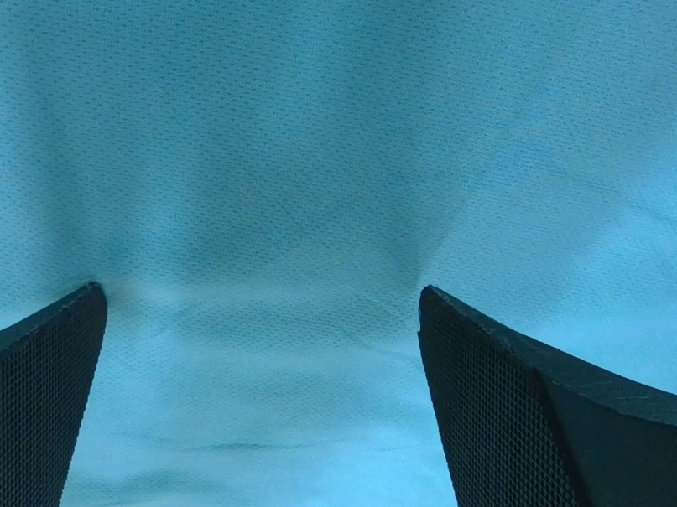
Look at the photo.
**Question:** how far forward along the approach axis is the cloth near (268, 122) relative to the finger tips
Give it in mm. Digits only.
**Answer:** 18

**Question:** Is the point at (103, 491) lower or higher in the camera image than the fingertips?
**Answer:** lower

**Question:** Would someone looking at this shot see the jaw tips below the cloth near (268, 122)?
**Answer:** yes

